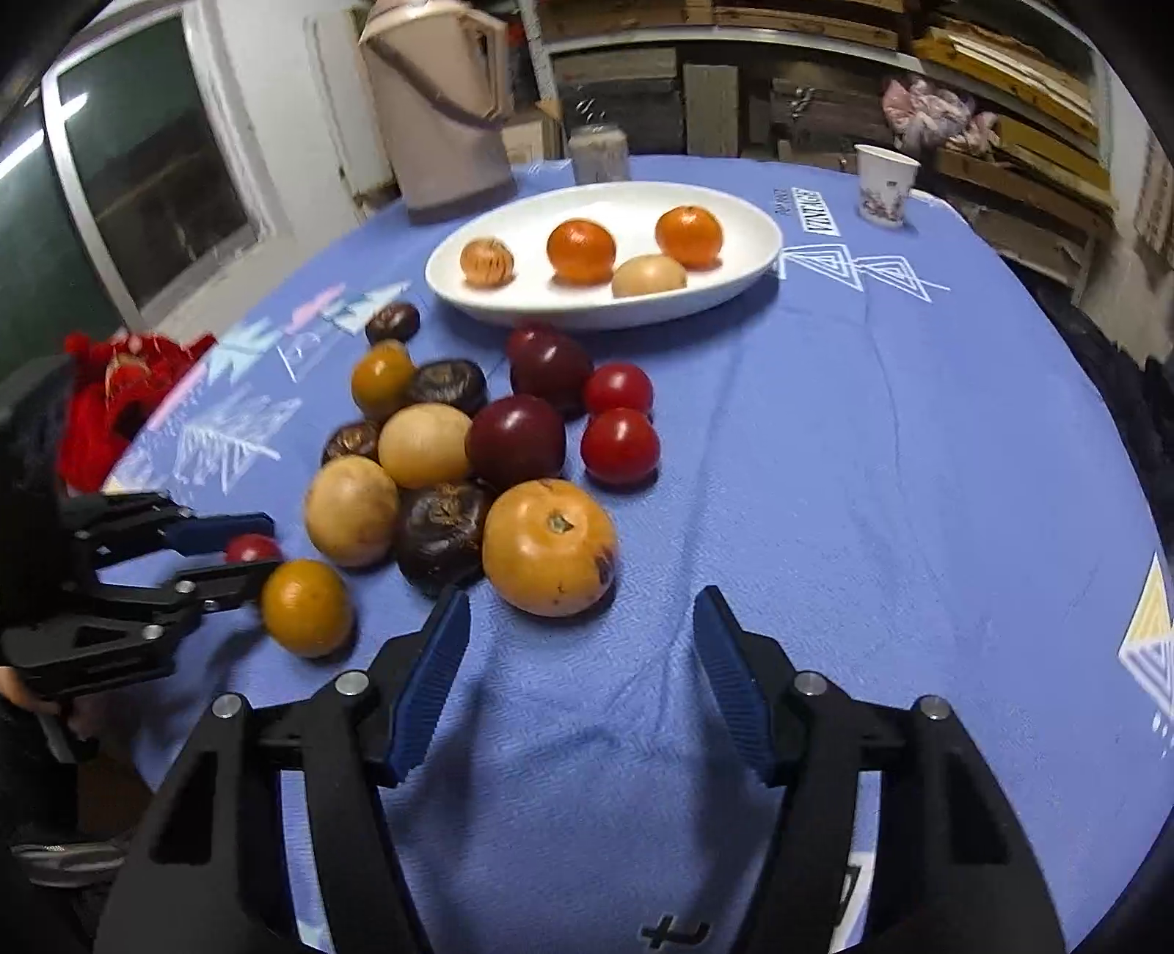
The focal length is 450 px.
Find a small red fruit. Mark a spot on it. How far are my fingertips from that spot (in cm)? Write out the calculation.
Where the fingertips would meet: at (583, 607), depth ≈ 12.9 cm
Small red fruit: at (621, 445), depth ≈ 16.8 cm
Ahead = object depth - fingertip depth = 16.8 - 12.9 = 3.9 cm
Right of the fingertips ≈ 1.5 cm
Down from the fingertips ≈ -5.0 cm
Total distance = sqrt(ahead^2 + right^2 + down^2) = sqrt(3.9^2 + 1.5^2 + (-5.0)^2) = 6.5 cm
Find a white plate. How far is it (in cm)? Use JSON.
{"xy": [629, 210], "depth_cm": 36.1}
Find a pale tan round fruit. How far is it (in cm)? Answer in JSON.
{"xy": [352, 498], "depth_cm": 15.6}
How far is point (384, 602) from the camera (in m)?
0.164
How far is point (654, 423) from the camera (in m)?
0.204
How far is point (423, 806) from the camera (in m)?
0.111
